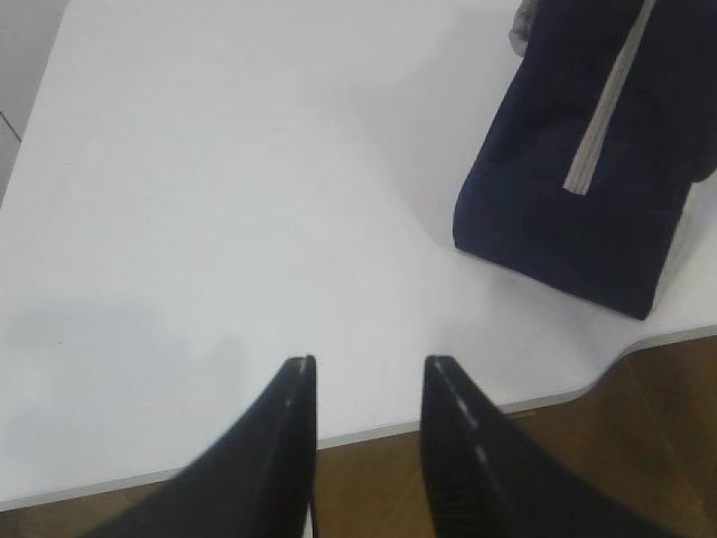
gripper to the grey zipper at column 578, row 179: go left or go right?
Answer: Going by the photo, right.
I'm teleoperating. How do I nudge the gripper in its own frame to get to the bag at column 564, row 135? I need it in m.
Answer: Move the gripper 0.107 meters to the right, 0.024 meters up and 0.200 meters forward.
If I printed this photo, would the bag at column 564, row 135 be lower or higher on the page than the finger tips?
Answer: In the photo, the bag at column 564, row 135 appears higher than the finger tips.
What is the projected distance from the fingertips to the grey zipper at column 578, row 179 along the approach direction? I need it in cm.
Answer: The grey zipper at column 578, row 179: 20.0 centimeters.
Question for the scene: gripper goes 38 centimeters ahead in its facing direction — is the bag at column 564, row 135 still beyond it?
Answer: no
